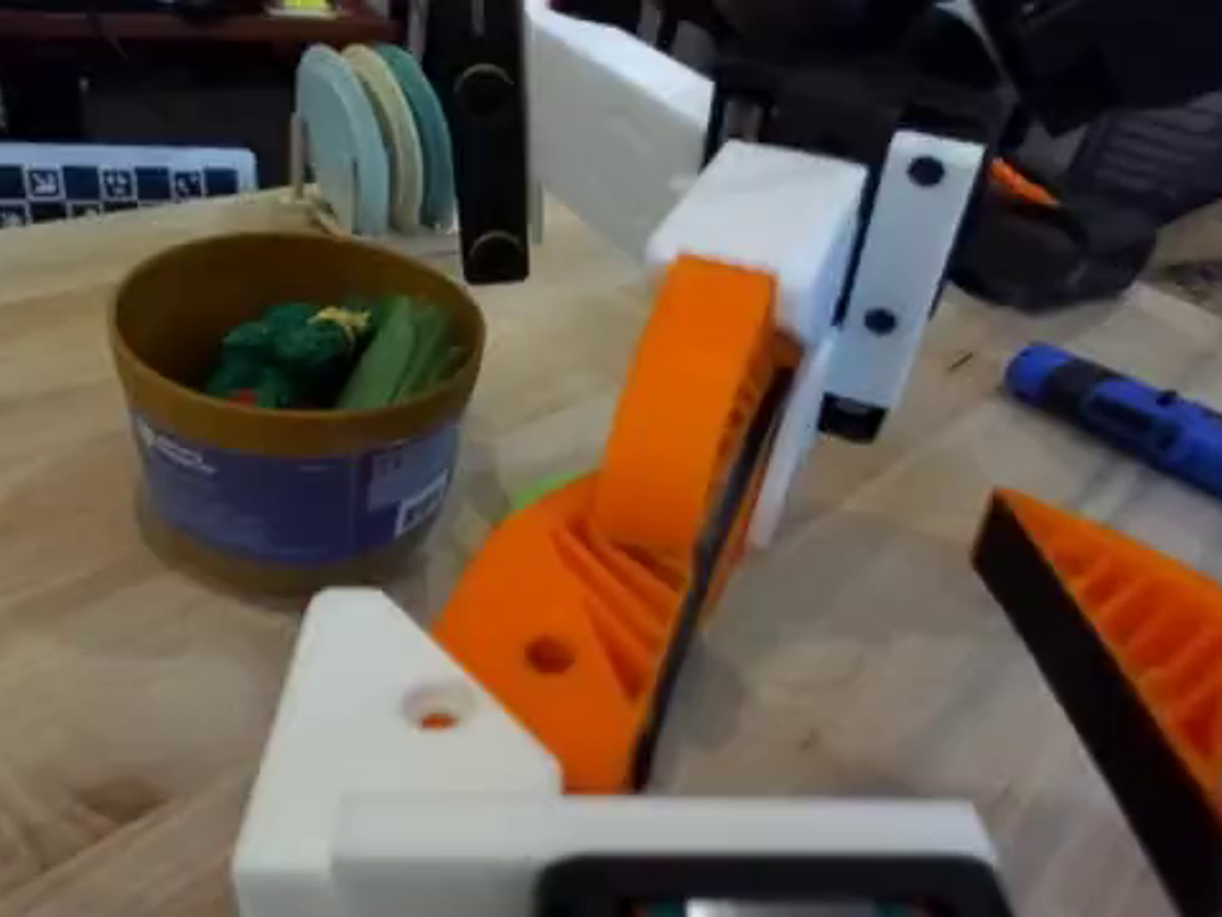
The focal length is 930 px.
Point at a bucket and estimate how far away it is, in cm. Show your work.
Pixel: (291, 495)
Endpoints: (131, 412), (459, 412)
Size in pixels = 459 − 131 = 328 px
Real size ≈ 11.0 cm
Depth = focal length × real size / size in pixels = 930 × 11.0 / 328 = 31.2 cm
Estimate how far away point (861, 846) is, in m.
0.124
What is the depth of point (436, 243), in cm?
62.6
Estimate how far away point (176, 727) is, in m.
0.311
